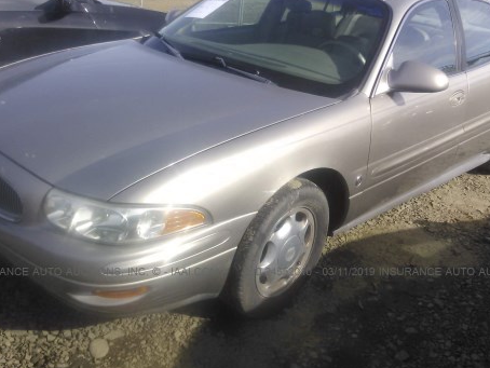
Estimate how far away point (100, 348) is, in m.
2.54
